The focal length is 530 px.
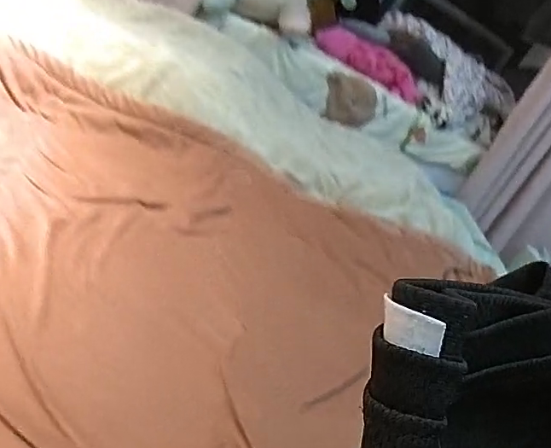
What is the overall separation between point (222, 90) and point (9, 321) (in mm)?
703

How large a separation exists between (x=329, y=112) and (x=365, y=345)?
106.4cm

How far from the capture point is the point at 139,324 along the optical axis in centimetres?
59.8

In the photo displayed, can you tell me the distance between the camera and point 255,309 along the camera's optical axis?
72.6cm

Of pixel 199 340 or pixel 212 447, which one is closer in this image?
pixel 212 447

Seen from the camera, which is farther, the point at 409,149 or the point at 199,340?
the point at 409,149

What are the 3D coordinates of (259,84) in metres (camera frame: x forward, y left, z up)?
(1.272, 0.048, 0.342)

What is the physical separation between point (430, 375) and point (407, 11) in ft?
8.19

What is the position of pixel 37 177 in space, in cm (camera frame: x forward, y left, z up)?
(74.4, 36.6, 7.8)

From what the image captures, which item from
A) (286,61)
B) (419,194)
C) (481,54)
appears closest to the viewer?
(419,194)

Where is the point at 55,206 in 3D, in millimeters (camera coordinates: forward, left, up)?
(710, 318, 33)

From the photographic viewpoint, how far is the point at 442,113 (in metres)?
1.71

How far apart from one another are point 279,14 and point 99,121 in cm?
86.3

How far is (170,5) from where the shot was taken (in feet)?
4.63

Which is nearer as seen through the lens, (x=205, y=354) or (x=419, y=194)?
(x=205, y=354)

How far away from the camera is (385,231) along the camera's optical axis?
108.9cm

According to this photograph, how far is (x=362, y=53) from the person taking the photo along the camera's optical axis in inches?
69.17

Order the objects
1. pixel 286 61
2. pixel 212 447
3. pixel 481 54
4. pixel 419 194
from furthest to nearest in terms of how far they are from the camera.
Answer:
pixel 481 54
pixel 286 61
pixel 419 194
pixel 212 447

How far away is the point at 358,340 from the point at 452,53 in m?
1.39

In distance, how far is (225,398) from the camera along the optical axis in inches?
22.08

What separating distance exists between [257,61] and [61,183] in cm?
73.8

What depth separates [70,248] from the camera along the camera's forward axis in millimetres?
650

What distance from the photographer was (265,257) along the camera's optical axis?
0.86m
